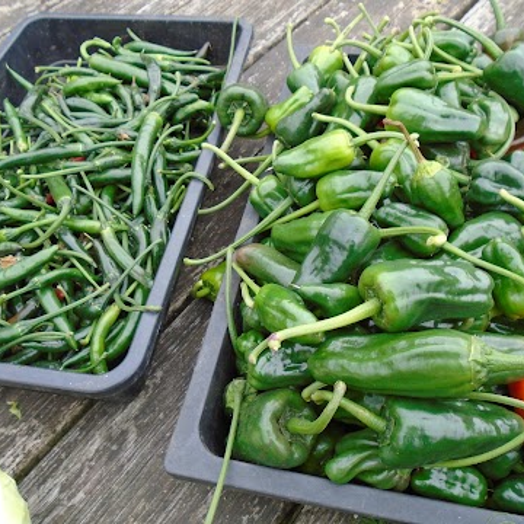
the pepper stem at (x=320, y=326) length:
69 mm
the pepper stem at (x=320, y=326) width across:
6 mm
line length the glossy green pepper at (x=443, y=430) to the pepper stem at (x=320, y=326):
78 mm
